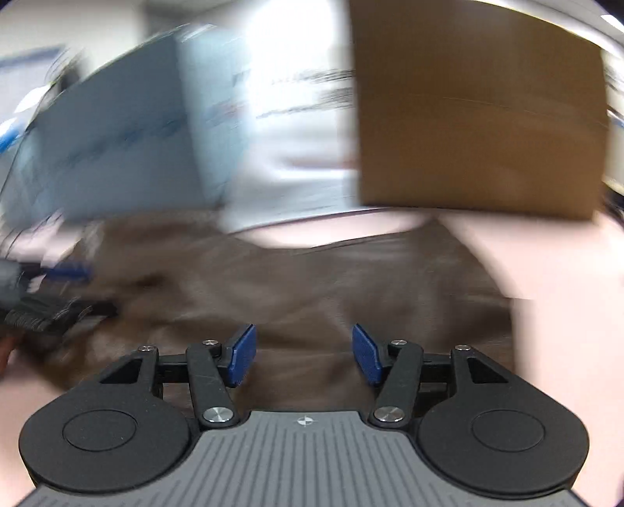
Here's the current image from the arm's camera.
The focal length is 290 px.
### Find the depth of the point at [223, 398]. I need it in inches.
2.5

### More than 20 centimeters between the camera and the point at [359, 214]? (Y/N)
Y

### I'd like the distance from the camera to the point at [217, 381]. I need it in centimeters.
7.1

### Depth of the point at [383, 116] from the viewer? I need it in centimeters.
28.9

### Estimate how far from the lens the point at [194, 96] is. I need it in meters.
0.318

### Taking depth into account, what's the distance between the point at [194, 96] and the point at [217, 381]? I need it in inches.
14.5

